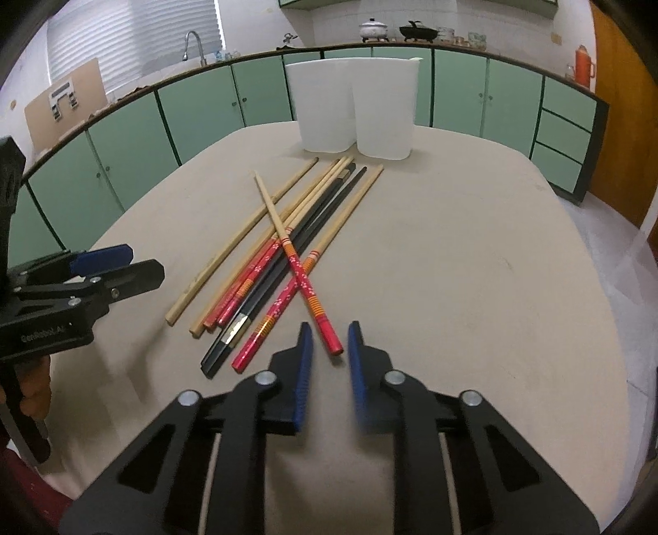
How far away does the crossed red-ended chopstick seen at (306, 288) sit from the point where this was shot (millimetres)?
about 140 millimeters
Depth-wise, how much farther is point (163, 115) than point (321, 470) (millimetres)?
about 878 millimeters
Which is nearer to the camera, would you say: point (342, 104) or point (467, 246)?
point (467, 246)
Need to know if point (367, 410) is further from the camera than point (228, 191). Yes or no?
no
